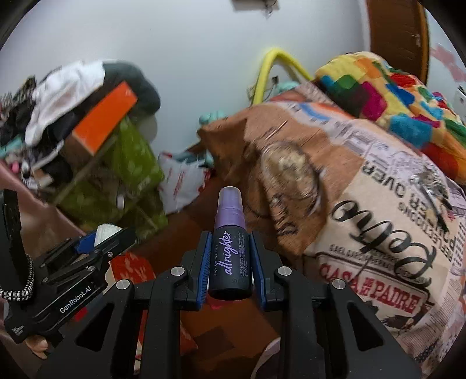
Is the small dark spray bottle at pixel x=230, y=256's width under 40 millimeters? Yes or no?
Yes
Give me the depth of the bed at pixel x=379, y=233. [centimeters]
23.0 centimeters
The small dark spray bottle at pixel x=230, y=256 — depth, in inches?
3.7 inches
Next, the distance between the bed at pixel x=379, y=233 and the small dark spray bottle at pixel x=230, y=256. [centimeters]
30.4 centimeters
